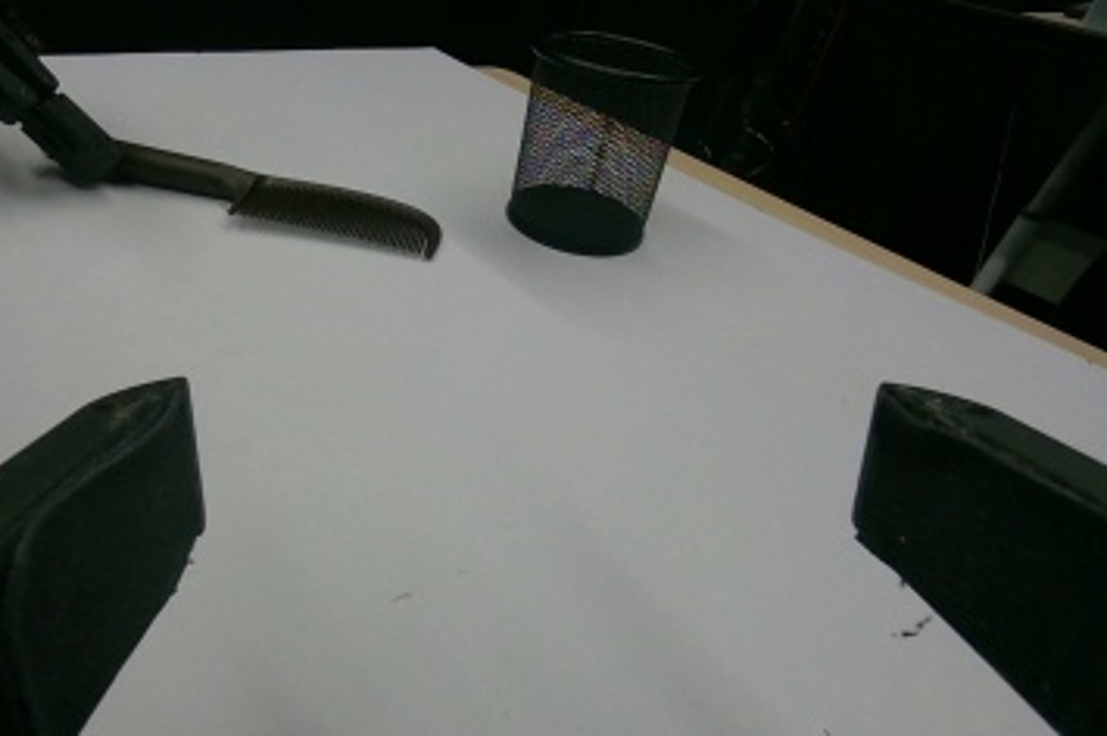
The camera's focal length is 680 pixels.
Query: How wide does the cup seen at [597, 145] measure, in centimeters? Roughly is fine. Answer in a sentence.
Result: The cup seen at [597, 145] has a width of 7 cm.
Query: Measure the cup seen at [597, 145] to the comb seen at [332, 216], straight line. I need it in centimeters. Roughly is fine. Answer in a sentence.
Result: From the cup seen at [597, 145] to the comb seen at [332, 216] it is 14 cm.
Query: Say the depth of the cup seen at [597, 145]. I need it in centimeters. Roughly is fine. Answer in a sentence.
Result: Along the camera's viewing axis, the cup seen at [597, 145] is 34 cm out.
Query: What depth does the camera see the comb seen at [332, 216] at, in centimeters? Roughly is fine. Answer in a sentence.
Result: The comb seen at [332, 216] sits 36 cm from the camera.
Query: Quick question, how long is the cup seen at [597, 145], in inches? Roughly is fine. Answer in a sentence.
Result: A ruler laid along the cup seen at [597, 145] would read about 5 in.
